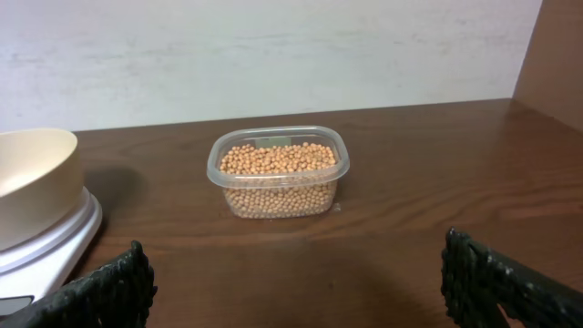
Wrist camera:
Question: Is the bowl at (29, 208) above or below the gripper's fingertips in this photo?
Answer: Above.

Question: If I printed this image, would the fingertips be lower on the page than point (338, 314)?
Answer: No.

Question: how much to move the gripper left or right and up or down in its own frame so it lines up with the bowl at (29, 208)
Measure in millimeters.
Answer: Left by 233 mm, then down by 75 mm.

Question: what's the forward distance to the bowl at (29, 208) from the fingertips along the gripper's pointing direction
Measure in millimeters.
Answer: 148 mm.

